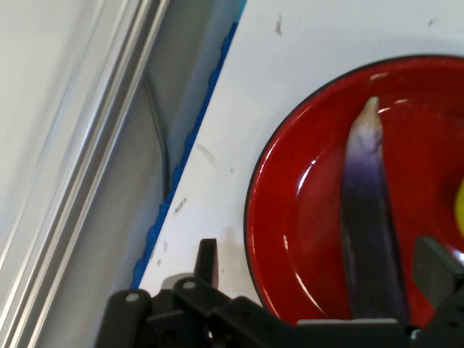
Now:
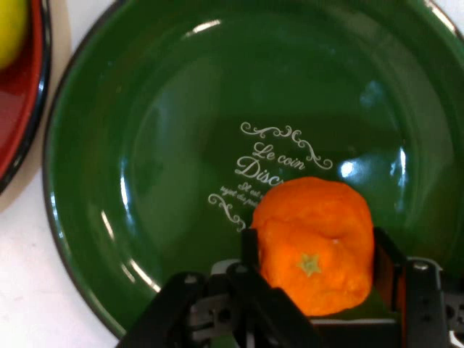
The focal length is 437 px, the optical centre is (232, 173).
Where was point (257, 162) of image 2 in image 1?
out of view
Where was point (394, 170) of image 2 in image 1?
out of view
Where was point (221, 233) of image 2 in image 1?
out of view
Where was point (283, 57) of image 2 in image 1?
out of view
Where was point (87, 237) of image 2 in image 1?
out of view
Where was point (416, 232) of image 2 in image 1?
out of view
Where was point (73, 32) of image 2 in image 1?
out of view
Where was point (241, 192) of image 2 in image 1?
out of view
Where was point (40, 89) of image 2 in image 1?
out of view
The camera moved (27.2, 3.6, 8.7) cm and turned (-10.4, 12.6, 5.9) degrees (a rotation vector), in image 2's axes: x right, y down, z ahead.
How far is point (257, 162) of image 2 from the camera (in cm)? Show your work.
Same point in image 1: out of view, so can't triangulate
Depth by eye ≈ 24.6 cm
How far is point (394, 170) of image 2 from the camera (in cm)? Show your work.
Same point in image 1: out of view, so can't triangulate
Depth by eye ≈ 23.7 cm
